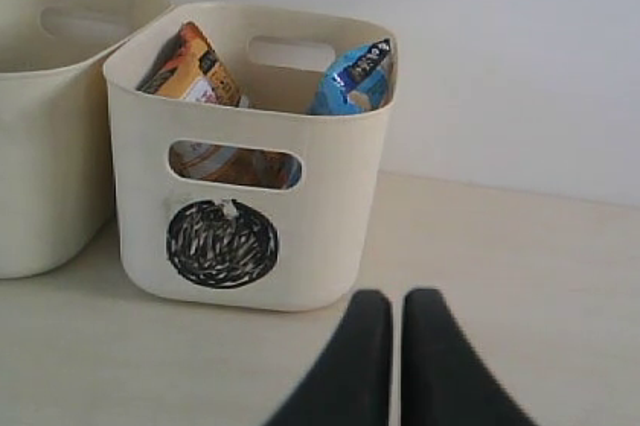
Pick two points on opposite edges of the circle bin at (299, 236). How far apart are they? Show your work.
True size ≈ 15.7 cm
Edges: (113, 141), (377, 171)
Size in the image = √((377 − 113)² + (171 − 141)²) = 266 px
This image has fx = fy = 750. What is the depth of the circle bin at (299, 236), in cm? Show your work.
Distance from the camera = focal length × true size / size in the image = 750 × 15.7 / 266 = 44.3 cm
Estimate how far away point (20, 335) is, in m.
0.436
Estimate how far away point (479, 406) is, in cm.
8.2
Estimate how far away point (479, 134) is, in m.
0.690
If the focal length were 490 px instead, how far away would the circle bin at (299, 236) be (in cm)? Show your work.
Distance from the camera = focal length × true size / size in the image = 490 × 15.7 / 266 = 28.9 cm
